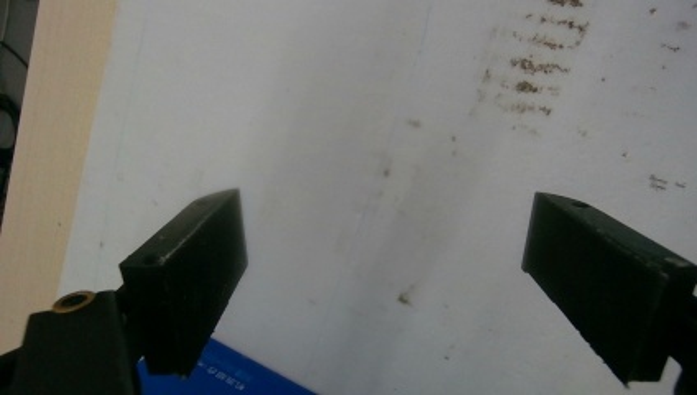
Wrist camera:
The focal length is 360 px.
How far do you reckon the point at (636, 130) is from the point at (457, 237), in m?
Straight line: 0.103 meters.

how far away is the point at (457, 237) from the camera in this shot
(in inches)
Estimated at 8.0 inches.

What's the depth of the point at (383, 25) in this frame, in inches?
7.9 inches.

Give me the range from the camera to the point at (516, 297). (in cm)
I'd say 19.9 centimeters.

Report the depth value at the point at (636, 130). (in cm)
Estimated at 17.8 centimeters.

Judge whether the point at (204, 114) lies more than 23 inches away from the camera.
no

